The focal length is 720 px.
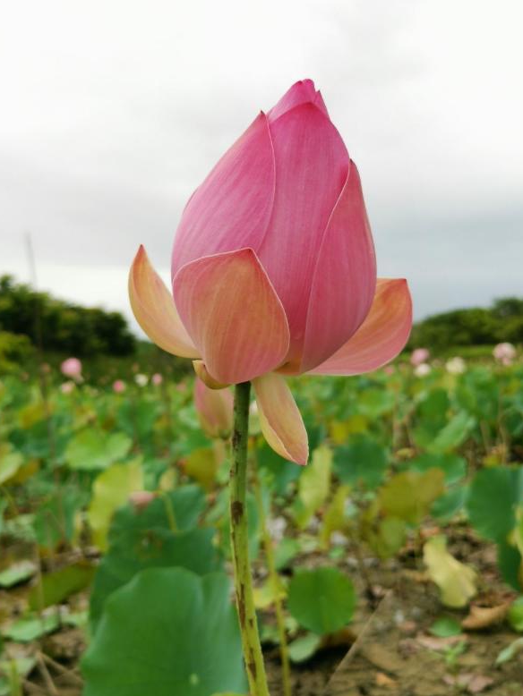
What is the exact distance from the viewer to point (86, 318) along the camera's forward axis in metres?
18.4

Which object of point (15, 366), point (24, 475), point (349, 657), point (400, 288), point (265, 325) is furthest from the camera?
point (15, 366)

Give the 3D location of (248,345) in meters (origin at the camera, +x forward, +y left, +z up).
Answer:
(0.35, 0.01, 0.00)

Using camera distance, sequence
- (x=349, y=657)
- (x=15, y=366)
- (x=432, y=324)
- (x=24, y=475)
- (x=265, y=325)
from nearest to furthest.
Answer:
1. (x=265, y=325)
2. (x=349, y=657)
3. (x=24, y=475)
4. (x=15, y=366)
5. (x=432, y=324)

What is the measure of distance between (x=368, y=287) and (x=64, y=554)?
1.14 metres

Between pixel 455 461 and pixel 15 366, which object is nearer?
pixel 455 461

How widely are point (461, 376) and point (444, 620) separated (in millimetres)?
2466

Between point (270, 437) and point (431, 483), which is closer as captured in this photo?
point (270, 437)

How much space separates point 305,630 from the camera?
1.21 m

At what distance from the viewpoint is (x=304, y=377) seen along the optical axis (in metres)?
3.88

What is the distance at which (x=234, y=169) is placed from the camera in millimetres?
368

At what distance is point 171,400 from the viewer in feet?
10.8

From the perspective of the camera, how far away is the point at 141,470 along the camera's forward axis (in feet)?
3.74

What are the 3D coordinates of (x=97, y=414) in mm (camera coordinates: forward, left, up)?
(2884, 659, -267)

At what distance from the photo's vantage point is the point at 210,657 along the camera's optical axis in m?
0.58

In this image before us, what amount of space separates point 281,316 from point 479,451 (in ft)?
7.75

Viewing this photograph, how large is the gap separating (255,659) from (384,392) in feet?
7.18

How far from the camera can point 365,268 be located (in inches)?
14.6

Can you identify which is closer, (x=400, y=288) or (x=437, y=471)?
(x=400, y=288)

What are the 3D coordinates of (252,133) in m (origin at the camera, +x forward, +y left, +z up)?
(0.37, 0.00, 0.11)

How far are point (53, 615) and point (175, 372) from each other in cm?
557

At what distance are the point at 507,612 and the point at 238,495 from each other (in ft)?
3.10

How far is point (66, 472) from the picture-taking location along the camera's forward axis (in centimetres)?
213
